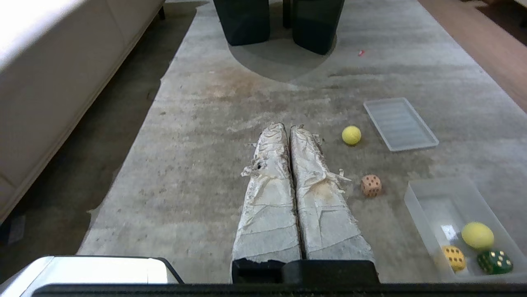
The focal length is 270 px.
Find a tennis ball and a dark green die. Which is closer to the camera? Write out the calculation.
Tennis ball: pixel (350, 135), depth ≈ 92.9 cm
Dark green die: pixel (494, 262), depth ≈ 63.1 cm
Comparison: 63.1 < 92.9
Answer: dark green die
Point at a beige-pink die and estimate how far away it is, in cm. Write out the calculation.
Location: (371, 185)
Opposite edges: (370, 174), (372, 197)
Span in the image = √((372 - 370)² + (197 - 174)²) = 23 px
Actual span ≈ 7.0 cm
Distance = focal length × actual span / span in the image = 270 × 7.0 / 23 = 82.2 cm
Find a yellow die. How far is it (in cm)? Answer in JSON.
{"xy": [454, 258], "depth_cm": 64.0}
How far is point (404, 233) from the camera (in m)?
0.74
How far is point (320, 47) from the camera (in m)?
1.36
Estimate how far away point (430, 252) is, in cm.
69.6
